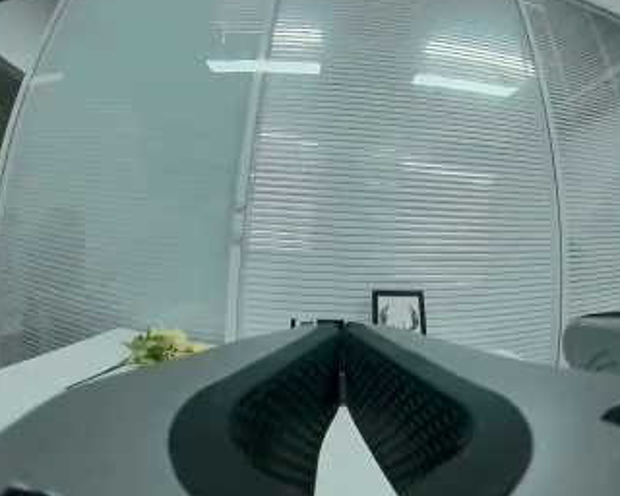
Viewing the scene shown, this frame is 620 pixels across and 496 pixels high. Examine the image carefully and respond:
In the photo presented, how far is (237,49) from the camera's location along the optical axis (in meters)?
0.886

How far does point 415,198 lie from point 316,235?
33.5 centimetres

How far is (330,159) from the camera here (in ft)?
2.915

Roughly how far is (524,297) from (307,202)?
31.77 inches

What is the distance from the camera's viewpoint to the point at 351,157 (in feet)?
2.910

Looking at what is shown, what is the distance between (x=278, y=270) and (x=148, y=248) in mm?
425

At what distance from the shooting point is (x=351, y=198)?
35.02 inches

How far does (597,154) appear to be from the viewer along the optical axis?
2.769ft

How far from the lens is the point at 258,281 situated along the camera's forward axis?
0.898 m

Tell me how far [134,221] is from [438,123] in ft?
3.542

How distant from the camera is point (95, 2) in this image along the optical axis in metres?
0.918

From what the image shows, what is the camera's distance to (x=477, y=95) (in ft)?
2.849

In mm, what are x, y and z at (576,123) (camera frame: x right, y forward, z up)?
(1100, 846, 456)

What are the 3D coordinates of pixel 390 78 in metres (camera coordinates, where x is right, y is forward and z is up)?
(0.280, 0.878, 0.586)

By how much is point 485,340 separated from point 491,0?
1.421 m

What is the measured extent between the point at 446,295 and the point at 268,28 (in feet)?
3.707

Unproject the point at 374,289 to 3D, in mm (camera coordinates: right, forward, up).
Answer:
(195, 892, -131)

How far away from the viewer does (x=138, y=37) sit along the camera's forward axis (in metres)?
0.905
